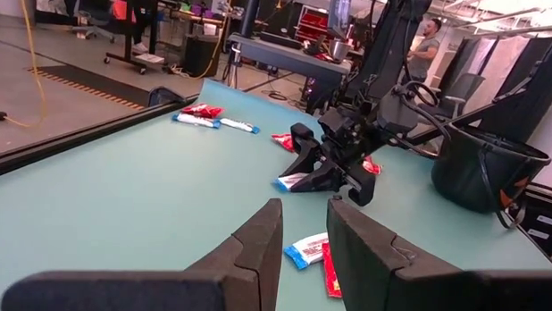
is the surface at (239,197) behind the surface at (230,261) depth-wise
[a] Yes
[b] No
a
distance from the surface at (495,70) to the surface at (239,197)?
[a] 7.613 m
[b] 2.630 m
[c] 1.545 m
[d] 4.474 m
d
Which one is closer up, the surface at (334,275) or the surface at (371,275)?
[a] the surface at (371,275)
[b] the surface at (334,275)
a
